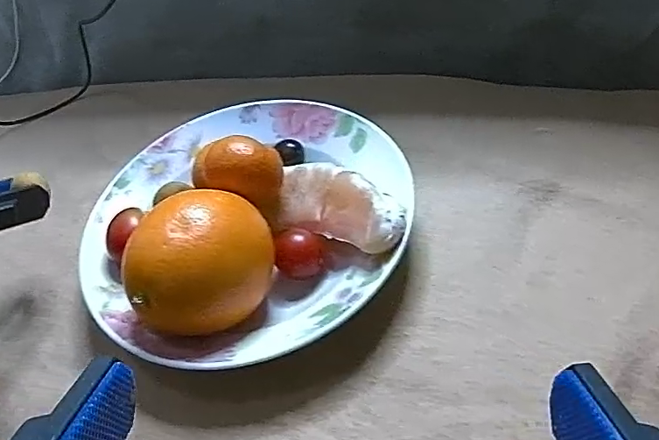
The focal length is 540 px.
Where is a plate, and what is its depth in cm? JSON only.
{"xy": [297, 313], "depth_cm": 23.9}
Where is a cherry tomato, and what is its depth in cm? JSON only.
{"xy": [297, 250], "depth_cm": 25.6}
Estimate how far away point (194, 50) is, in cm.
40.2
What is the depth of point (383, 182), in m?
0.272
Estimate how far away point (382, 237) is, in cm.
23.1
